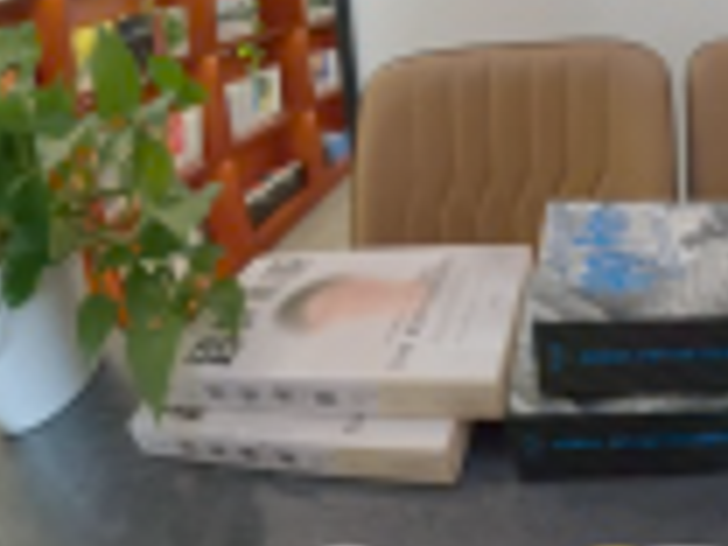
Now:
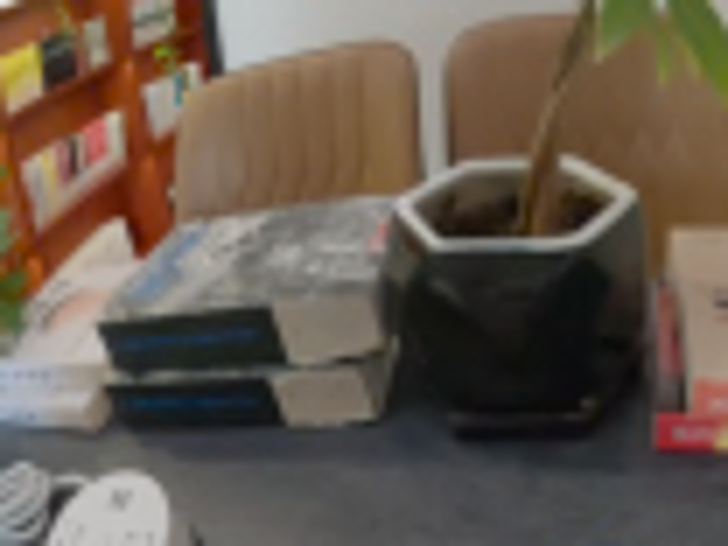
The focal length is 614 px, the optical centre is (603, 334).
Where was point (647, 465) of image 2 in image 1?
out of view
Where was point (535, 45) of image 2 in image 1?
out of view
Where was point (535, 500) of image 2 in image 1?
out of view
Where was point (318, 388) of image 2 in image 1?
out of view
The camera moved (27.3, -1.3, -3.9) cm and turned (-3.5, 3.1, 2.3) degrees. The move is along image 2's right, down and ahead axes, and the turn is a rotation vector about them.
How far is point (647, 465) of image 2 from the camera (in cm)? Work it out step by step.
Same point in image 1: out of view, so can't triangulate
Depth ~ 31.0 cm
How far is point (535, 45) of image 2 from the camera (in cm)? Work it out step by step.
Same point in image 1: out of view, so can't triangulate
Depth ~ 77.9 cm
